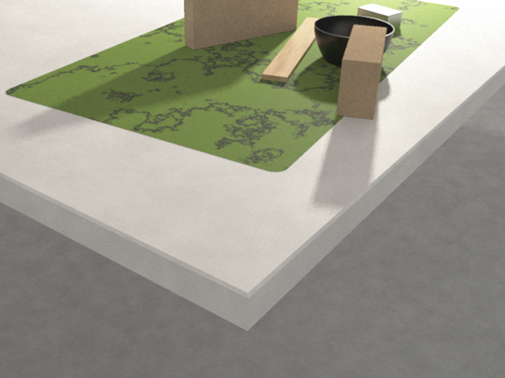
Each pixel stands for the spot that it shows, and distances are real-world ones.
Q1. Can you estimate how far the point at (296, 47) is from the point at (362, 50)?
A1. 17 centimeters

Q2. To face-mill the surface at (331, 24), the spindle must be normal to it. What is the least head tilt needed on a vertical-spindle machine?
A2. 77 deg

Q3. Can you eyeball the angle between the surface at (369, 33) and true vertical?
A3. 90 deg

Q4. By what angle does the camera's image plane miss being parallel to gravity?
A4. 31 deg

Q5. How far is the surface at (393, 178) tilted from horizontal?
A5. 90 deg

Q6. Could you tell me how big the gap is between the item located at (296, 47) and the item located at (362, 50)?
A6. 6 centimeters

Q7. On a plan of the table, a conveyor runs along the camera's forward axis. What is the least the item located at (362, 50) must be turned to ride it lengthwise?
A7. 12 deg

